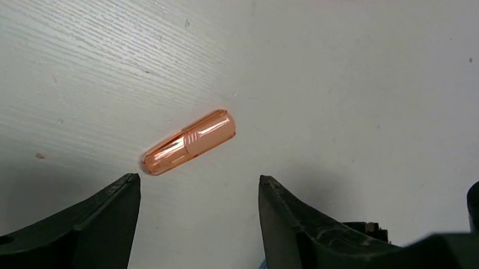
fingertip advance needed to reach the orange capsule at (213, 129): 10.6 cm.
end effector lateral offset to the orange capsule: Right 0.7 cm.
